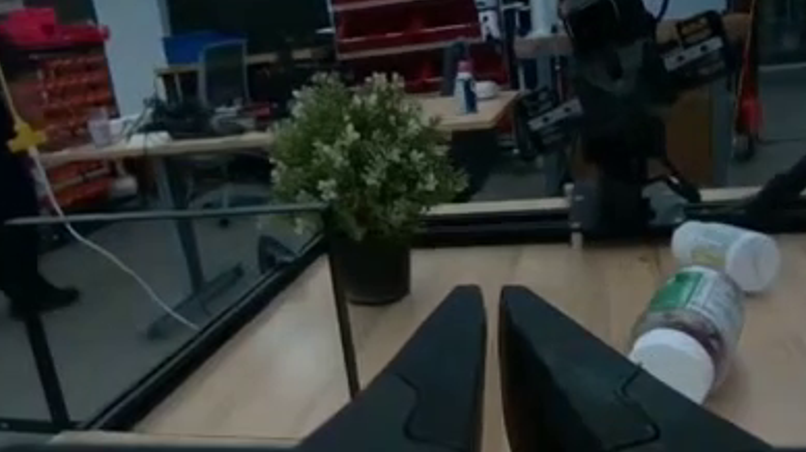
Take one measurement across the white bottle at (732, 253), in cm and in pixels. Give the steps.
Real size ≈ 9.8 cm
Edges: (677, 231), (778, 272)
Size in pixels = √((778 - 677)² + (272 - 231)²) = 109 px
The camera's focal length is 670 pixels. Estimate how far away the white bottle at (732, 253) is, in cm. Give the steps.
Depth = focal length × real size / size in pixels = 670 × 9.8 / 109 = 60.2 cm
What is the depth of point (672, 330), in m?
0.417
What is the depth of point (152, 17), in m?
4.844
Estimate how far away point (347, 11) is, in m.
4.759
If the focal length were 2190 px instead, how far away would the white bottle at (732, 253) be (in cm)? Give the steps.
Depth = focal length × real size / size in pixels = 2190 × 9.8 / 109 = 196.9 cm
